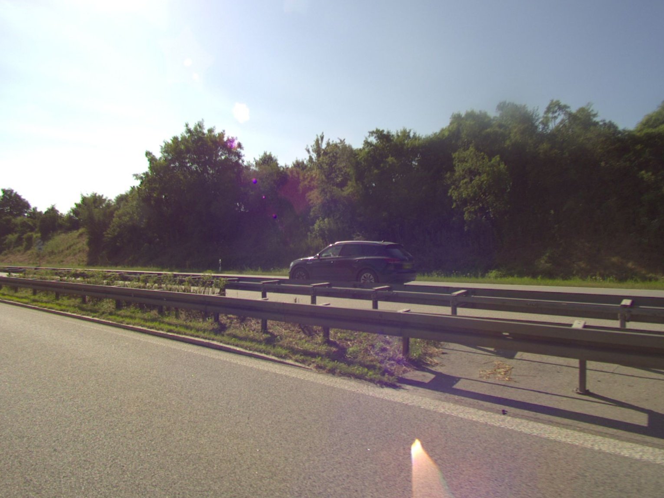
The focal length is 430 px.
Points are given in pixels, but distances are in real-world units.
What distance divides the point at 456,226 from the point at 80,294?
68.4 feet

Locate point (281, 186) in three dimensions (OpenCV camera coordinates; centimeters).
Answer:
(-457, -547, 3885)

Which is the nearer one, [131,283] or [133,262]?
[131,283]

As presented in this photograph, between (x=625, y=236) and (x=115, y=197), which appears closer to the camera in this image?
(x=625, y=236)

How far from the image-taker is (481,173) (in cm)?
2496

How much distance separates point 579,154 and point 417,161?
11041mm

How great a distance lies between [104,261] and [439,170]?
41.1 meters

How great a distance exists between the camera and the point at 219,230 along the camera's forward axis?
39.8 metres

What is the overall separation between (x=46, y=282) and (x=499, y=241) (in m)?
22.0

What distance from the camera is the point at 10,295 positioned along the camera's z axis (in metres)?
14.3

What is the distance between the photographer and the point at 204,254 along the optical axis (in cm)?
3979

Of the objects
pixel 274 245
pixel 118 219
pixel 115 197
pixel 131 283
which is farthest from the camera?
pixel 115 197

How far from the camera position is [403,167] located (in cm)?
2974

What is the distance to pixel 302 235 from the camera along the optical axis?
112ft

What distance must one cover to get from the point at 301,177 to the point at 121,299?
1192 inches

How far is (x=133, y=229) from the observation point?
168ft

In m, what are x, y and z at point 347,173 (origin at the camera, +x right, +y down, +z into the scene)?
(1.08, -5.35, 31.84)

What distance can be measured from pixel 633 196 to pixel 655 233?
8.23 feet

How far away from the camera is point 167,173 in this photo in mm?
42876

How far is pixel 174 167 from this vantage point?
1639 inches

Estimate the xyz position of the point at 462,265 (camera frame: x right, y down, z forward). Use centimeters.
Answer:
(362, 45, 1258)

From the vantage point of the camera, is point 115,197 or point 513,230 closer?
point 513,230

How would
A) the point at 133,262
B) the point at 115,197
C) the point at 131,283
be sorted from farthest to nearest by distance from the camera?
the point at 115,197
the point at 133,262
the point at 131,283
